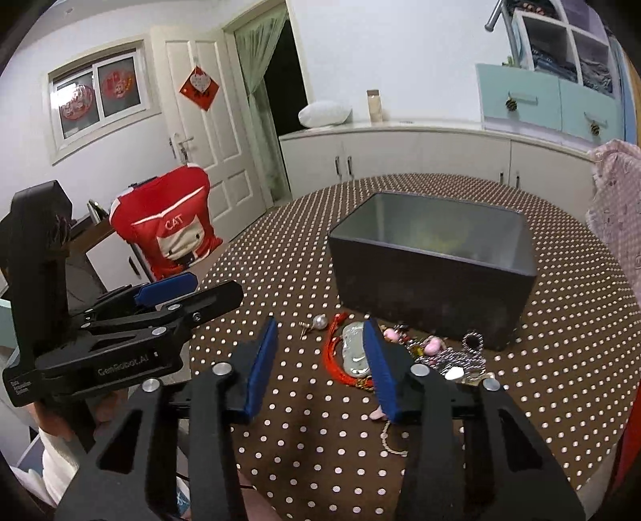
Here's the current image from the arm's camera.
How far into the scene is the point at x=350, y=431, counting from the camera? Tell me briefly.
11.7 centimeters from the camera.
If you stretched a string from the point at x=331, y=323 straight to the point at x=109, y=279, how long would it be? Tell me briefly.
Around 143.7 centimeters, point to point.
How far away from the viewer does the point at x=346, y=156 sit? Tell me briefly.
Close to 107.7 centimeters.
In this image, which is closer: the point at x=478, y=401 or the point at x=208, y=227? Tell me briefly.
The point at x=478, y=401, by the look of it.
